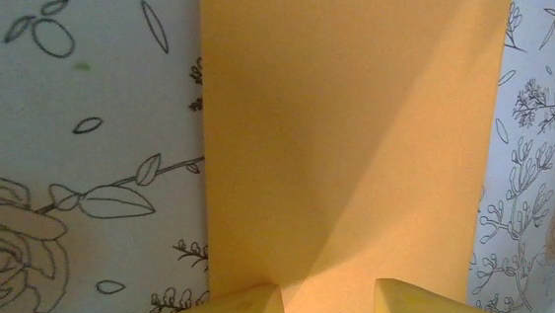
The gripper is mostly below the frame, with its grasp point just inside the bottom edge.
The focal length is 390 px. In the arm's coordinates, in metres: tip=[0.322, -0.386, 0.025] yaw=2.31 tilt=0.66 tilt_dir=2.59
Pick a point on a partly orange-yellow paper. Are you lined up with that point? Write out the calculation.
Partly orange-yellow paper: pixel (351, 76)
Spot straight below the gripper: (310, 286)
Error right in the image ≈ 0.011 m
Error up in the image ≈ 0.052 m
Image right, in the arm's axes = (cos(yaw), sin(yaw)) = (cos(2.31), sin(2.31)) = (-0.674, 0.739)
Image up, in the arm's axes = (-sin(yaw), cos(yaw)) = (-0.739, -0.674)
Move = error right · image right + error up · image up = 0.011 · (-0.674, 0.739) + 0.052 · (-0.739, -0.674) = (-0.046, -0.027) m
Target = tip + move = (0.322, -0.386) + (-0.046, -0.027) = (0.276, -0.413) m
Length of the move = √((-0.046)² + (-0.027)²) = 0.053 m
Lined up (within 0.02 m)? 0.053 ≥ 0.02, so no
